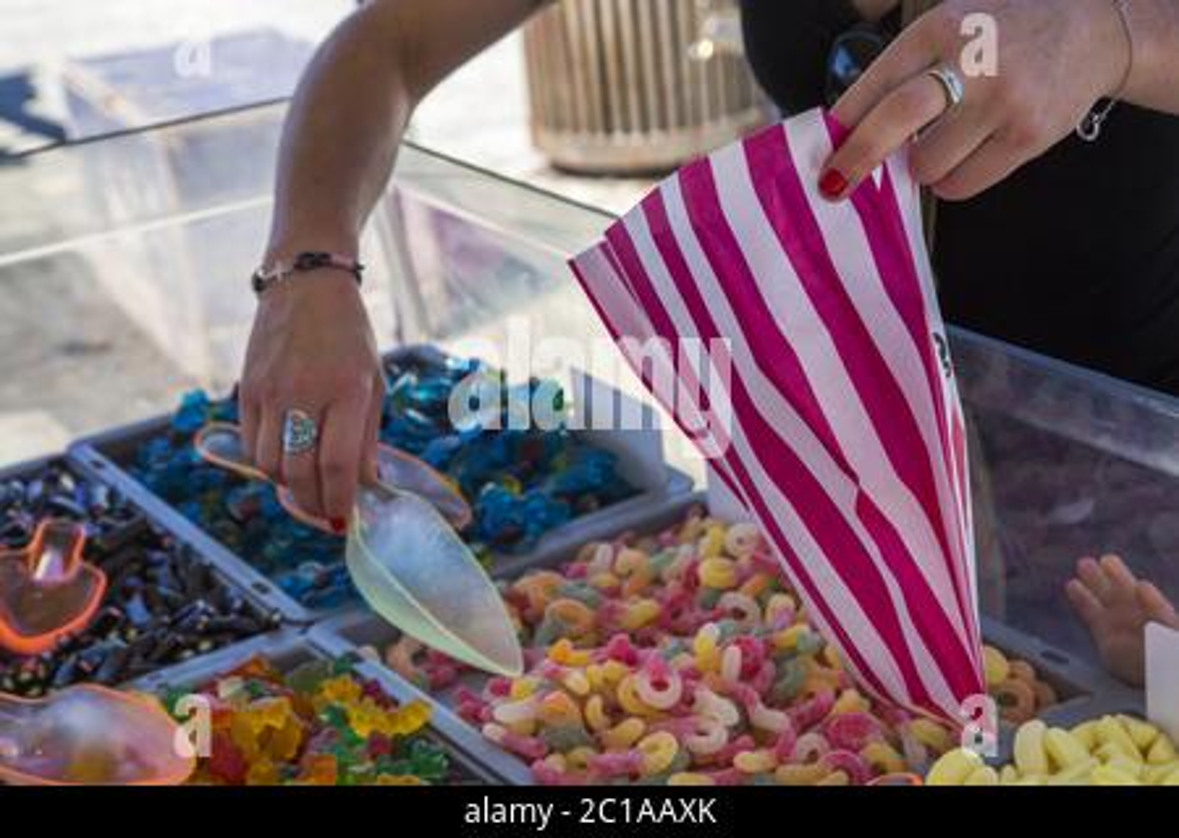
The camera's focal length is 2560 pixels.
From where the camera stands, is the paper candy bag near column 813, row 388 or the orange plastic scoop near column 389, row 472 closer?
paper candy bag

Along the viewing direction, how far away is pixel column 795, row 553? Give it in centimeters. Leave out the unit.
117.4

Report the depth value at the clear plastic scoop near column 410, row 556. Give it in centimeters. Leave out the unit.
132.2

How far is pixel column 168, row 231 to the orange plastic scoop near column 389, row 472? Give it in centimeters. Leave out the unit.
48.9

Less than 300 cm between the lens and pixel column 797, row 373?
yes

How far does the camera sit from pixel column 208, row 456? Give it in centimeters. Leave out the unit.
168.6

